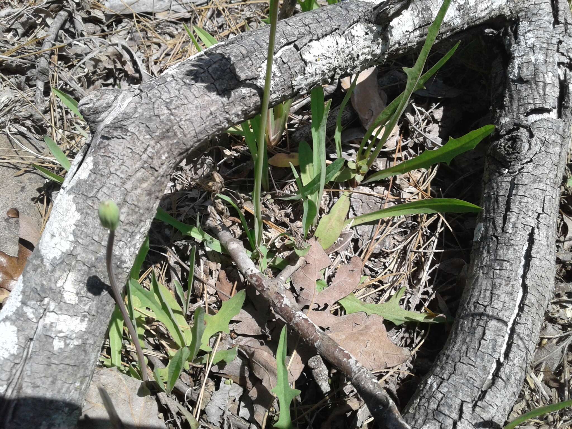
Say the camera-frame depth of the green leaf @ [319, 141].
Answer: 35.6cm.
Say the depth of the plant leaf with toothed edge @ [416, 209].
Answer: 36.1cm.
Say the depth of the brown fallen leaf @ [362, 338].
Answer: 31.5cm.
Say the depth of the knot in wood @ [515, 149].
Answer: 34.3cm.
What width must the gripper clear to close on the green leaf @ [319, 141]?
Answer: 0.9cm.
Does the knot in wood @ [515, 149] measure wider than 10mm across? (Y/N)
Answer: Y.
